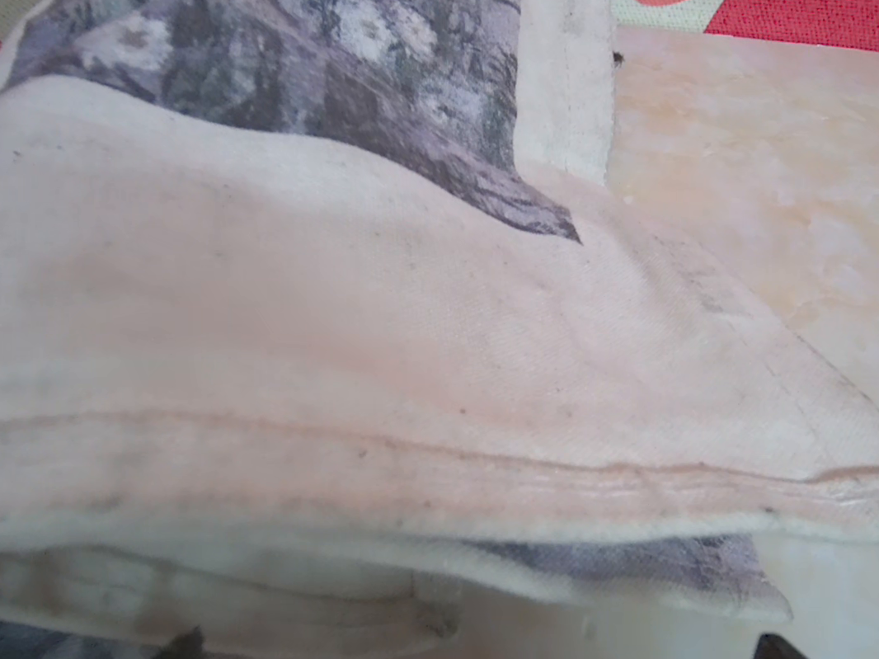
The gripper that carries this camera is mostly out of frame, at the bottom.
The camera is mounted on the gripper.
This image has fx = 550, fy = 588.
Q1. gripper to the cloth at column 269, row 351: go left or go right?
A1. Left

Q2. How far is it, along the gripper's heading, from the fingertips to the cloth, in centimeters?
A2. About 1.5 centimetres

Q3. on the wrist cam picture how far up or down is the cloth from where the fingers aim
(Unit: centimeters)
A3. Up by 4.7 centimetres

